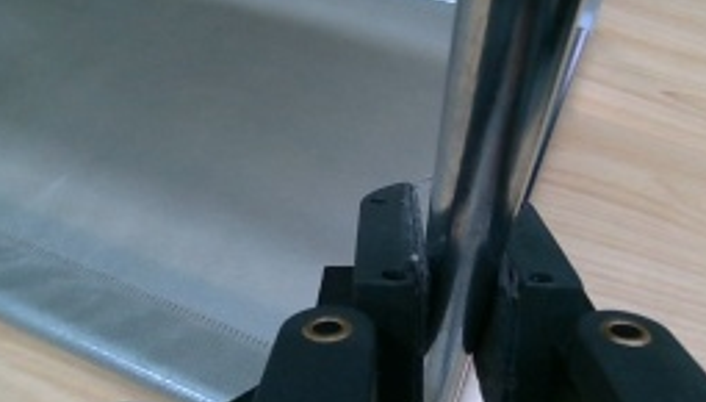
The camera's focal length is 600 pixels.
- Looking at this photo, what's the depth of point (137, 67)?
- 30.0 cm.
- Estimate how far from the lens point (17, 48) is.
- 31.0 cm.
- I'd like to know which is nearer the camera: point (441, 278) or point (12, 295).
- Point (441, 278).
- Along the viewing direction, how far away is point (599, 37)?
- 31.4 cm.
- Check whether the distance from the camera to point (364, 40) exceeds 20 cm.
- Yes.
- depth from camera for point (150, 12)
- 33.0 cm.
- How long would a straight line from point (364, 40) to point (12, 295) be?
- 19.7 cm.
